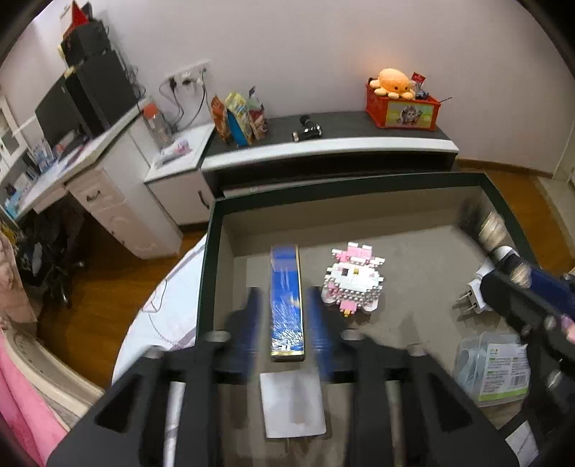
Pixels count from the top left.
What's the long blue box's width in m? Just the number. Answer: 0.016
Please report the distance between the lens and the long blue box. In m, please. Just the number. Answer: 0.108
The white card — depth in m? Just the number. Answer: 0.112
